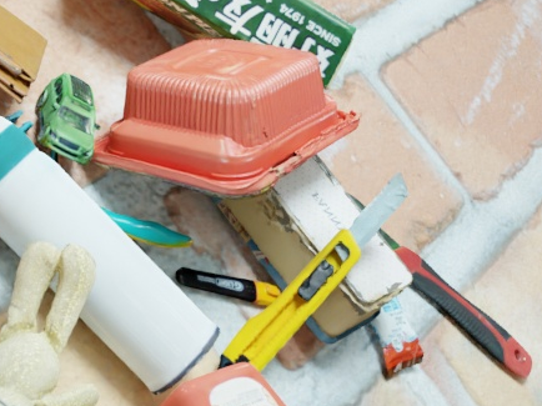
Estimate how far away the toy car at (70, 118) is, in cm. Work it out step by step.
Opposite edges: (66, 73), (66, 160)
Real size parallel to the image plane ≈ 6.6 cm
Apparent size = 160 − 73 = 87 px
Focal length ≈ 1150 px
Depth = focal length × real size ÷ apparent size = 1150 × 6.6 ÷ 87 = 87.2 cm
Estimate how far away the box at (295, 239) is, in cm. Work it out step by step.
Opposite edges: (272, 186), (372, 317)
Real size parallel to the image plane ≈ 13.6 cm
Apparent size = √((372 − 272)² + (317 − 186)²) = 165 px
Depth = focal length × real size ÷ apparent size = 1150 × 13.6 ÷ 165 = 94.8 cm
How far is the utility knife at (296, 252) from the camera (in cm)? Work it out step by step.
Opposite edges: (398, 175), (223, 362)
Real size parallel to the image plane ≈ 19.5 cm
Apparent size = √((398 − 223)² + (362 − 175)²) = 256 px
Depth = focal length × real size ÷ apparent size = 1150 × 19.5 ÷ 256 = 87.6 cm
